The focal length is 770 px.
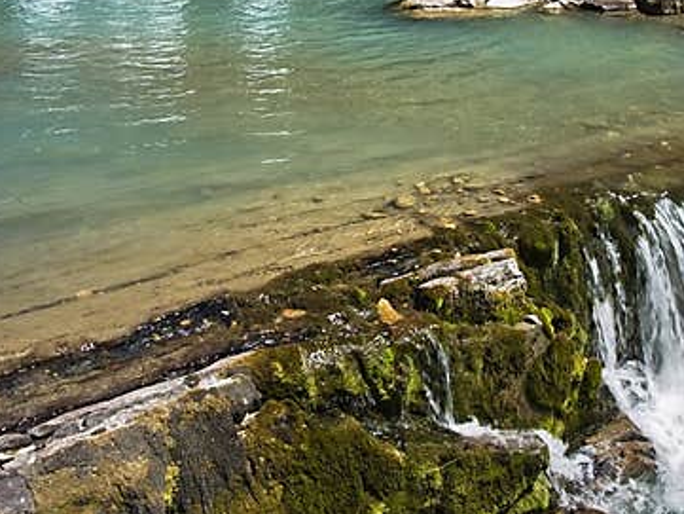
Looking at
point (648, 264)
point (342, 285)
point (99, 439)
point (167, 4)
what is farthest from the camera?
point (167, 4)

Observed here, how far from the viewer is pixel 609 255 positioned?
6.27 metres

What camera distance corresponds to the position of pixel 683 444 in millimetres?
6214

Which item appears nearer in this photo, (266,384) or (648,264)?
(266,384)

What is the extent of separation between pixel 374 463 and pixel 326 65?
802 centimetres

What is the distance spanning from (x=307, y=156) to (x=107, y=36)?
7452 millimetres

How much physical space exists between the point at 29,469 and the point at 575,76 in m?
9.21

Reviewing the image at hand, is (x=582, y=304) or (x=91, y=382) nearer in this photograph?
(x=91, y=382)

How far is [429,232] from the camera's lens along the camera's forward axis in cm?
600

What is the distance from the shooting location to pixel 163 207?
674 cm

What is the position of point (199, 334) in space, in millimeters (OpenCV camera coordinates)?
(-802, 423, 4850)

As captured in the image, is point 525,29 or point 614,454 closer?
point 614,454

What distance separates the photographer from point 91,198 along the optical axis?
7.00m

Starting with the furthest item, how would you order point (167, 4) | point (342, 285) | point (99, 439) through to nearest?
point (167, 4) → point (342, 285) → point (99, 439)

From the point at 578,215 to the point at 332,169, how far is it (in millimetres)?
2414

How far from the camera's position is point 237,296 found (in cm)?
521

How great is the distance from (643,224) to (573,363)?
1573mm

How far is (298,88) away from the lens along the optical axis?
10.4 m

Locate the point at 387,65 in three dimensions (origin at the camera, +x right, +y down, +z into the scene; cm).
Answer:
(72, -295, 1149)

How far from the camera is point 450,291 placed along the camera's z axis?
5378 millimetres

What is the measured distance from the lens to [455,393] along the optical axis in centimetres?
518

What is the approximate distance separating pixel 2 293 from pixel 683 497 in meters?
5.01

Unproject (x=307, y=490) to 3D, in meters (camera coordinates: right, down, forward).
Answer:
(-0.15, 1.23, 4.48)
